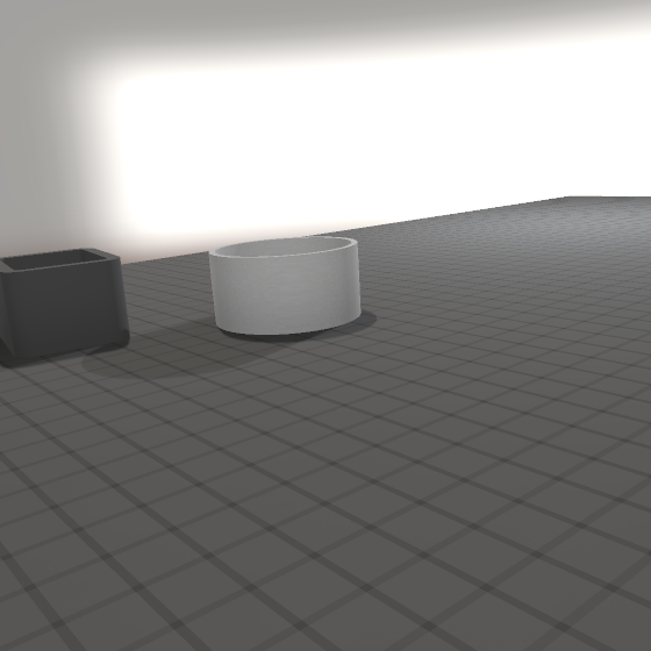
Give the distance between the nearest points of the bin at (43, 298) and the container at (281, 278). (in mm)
53 mm.
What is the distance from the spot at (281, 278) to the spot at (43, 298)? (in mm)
135 mm.
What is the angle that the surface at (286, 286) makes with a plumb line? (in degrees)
0 deg.
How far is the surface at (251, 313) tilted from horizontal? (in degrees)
90 deg.
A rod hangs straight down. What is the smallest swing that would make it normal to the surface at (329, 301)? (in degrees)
90 deg.
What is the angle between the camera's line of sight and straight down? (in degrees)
77 deg.
